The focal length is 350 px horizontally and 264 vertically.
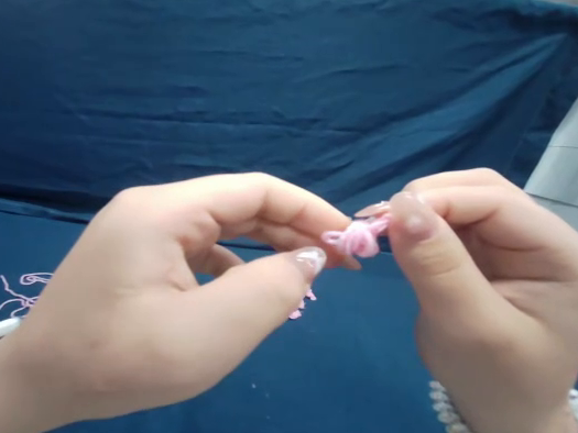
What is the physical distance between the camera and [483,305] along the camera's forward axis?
10.0 centimetres

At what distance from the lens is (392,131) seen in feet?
2.245

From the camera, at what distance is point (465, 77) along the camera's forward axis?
641 millimetres

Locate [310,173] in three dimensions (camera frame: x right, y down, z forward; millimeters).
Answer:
(41, -116, 703)

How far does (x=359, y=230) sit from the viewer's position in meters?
0.110

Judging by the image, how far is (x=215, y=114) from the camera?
62.9 cm

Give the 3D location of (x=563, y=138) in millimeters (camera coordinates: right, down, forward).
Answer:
(517, -197, 683)

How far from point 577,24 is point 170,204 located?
829 mm

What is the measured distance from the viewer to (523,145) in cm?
72.1

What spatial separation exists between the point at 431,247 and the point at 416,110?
657mm

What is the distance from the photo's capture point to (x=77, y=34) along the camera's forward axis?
1.815ft

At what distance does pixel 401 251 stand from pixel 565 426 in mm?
102

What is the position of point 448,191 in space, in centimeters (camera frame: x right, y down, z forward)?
(5.0, -1.0, 11.1)

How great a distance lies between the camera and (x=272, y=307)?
79mm

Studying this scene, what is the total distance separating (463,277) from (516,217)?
29 mm

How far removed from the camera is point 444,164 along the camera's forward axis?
722mm
